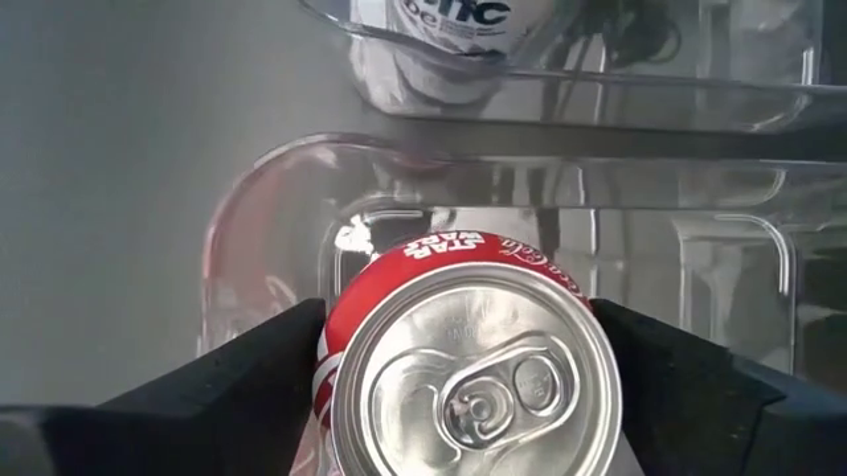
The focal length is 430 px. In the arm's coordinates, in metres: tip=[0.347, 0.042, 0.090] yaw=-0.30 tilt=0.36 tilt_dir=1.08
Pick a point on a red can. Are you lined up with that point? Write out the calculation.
Red can: pixel (470, 377)
Spot straight below the gripper: (467, 317)
Error right in the picture ≈ -0.005 m
Error up in the picture ≈ -0.006 m
Picture right, in the arm's axes = (cos(yaw), sin(yaw)) = (cos(-0.30), sin(-0.30)) = (0.955, -0.296)
Picture up, in the arm's axes = (-sin(yaw), cos(yaw)) = (0.296, 0.955)
Move = error right × picture right + error up × picture up = -0.005 × (0.955, -0.296) + (-0.006) × (0.296, 0.955) = (-0.007, -0.004) m
Target = tip + move = (0.347, 0.042) + (-0.007, -0.004) = (0.340, 0.038) m
Distance to move = √((-0.007)² + (-0.004)²) = 0.008 m
Lined up (within 0.02 m)? 0.008 < 0.02, so yes
